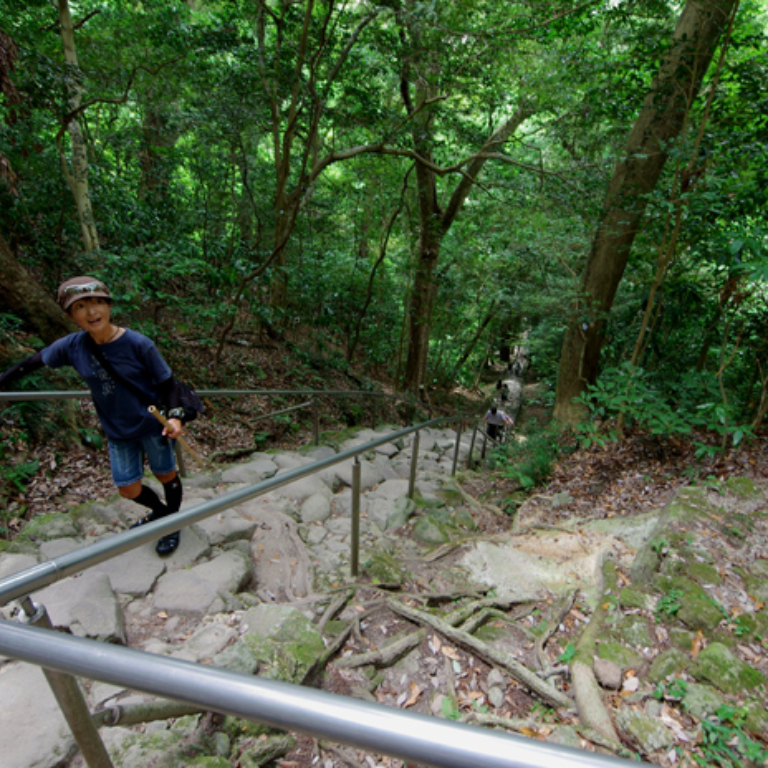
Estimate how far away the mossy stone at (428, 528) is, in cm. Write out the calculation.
Edges: (412, 534), (447, 534)
Real size ≈ 30.3 cm
Size in pixels = 447 - 412 = 35 px
Focal length ≈ 460 px
Distance from the camera = focal length · real size / size in pixels = 460 · 30.3 / 35 = 398.2 cm
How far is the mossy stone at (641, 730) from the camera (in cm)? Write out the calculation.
Edges: (619, 709), (667, 749)
Real size ≈ 24.0 cm
Size in pixels = √((667 - 619)² + (749 - 709)²) = 62 px
Distance from the camera = focal length · real size / size in pixels = 460 · 24.0 / 62 = 178.1 cm
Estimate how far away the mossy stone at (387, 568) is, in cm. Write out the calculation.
Edges: (370, 557), (401, 587)
Real size ≈ 28.6 cm
Size in pixels = √((401 - 370)² + (587 - 557)²) = 43 px
Distance from the camera = focal length · real size / size in pixels = 460 · 28.6 / 43 = 306.0 cm
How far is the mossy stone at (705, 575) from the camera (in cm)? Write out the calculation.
Edges: (687, 574), (718, 573)
Real size ≈ 17.4 cm
Size in pixels = √((718 - 687)² + (574 - 573)²) = 31 px
Distance from the camera = focal length · real size / size in pixels = 460 · 17.4 / 31 = 258.2 cm
